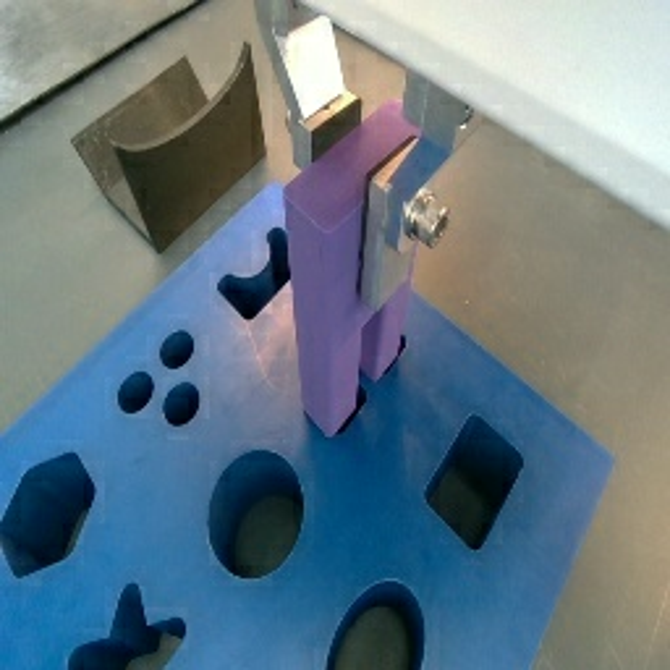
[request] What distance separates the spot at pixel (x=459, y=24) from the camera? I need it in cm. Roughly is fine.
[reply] 7 cm
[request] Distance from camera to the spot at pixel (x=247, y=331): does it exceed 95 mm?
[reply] yes
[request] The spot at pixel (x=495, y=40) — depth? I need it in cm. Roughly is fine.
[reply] 7 cm
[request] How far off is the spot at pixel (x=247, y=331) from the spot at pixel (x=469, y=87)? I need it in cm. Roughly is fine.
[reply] 17 cm
